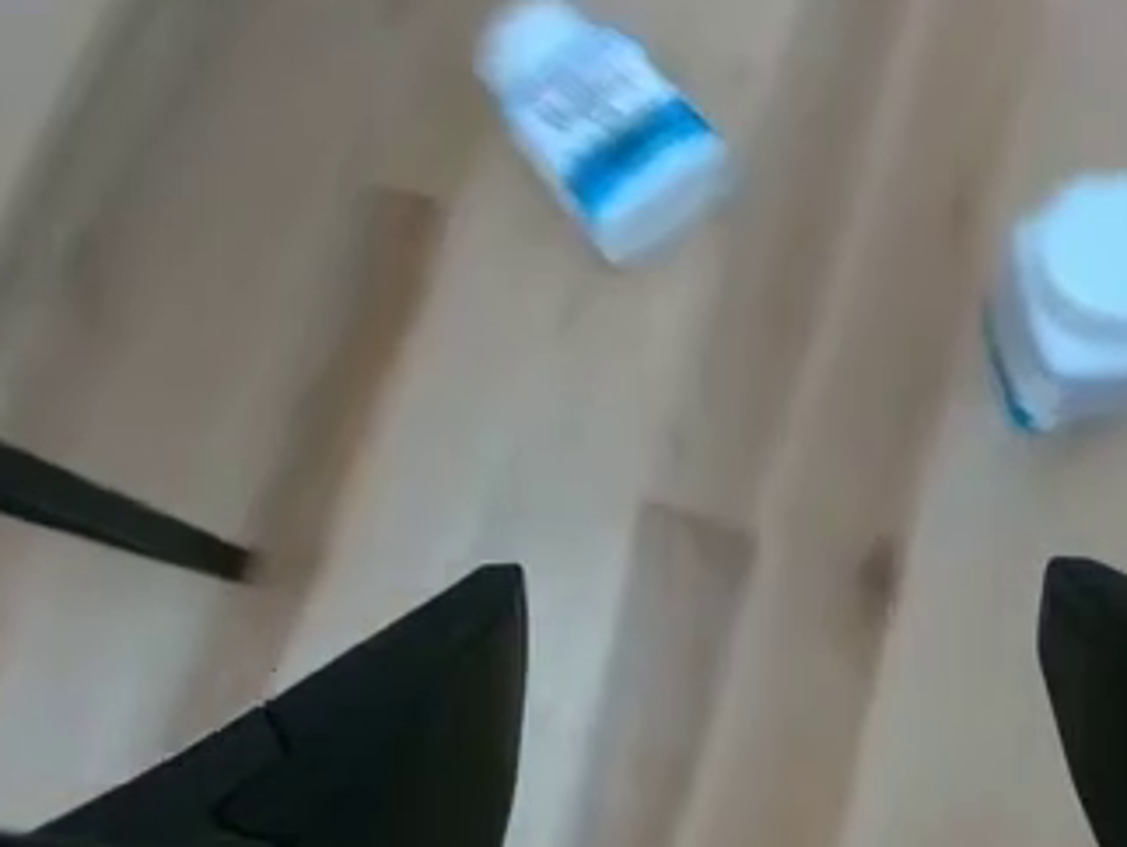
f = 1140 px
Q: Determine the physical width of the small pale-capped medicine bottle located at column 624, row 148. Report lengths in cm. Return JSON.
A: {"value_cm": 4.9}
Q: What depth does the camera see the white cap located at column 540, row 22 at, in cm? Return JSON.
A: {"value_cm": 37.1}
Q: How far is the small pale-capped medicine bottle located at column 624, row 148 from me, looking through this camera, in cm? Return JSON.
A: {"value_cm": 35.0}
